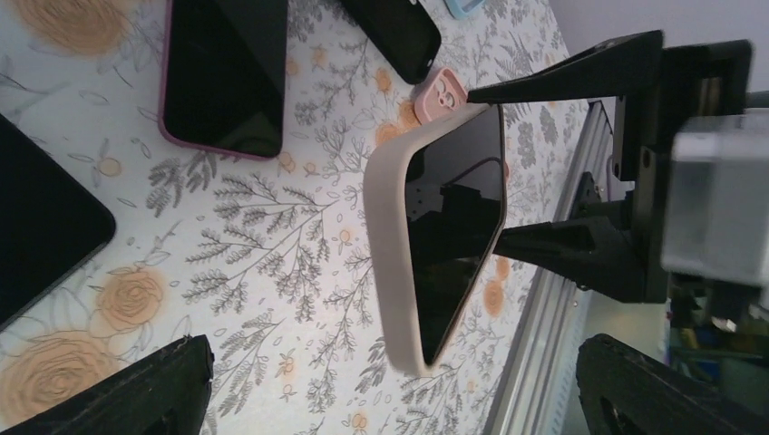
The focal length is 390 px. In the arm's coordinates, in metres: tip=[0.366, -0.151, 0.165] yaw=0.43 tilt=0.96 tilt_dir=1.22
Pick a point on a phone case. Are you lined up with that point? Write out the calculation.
Phone case: at (392, 263)
Going straight down, the gripper lands at: (186, 323)
Offset right in the image ≈ 0.004 m
Offset up in the image ≈ 0.023 m
Image right, in the arm's axes = (cos(yaw), sin(yaw)) = (cos(0.43), sin(0.43)) = (0.909, 0.417)
Image up, in the arm's axes = (-sin(yaw), cos(yaw)) = (-0.417, 0.909)
Move = offset right × image right + offset up × image up = 0.004 × (0.909, 0.417) + 0.023 × (-0.417, 0.909) = (-0.006, 0.023) m
Target = tip + move = (0.366, -0.151) + (-0.006, 0.023) = (0.360, -0.128) m
Distance to move = √((-0.006)² + 0.023²) = 0.024 m
Lined up (within 0.02 m)? 0.024 ≥ 0.02, so no
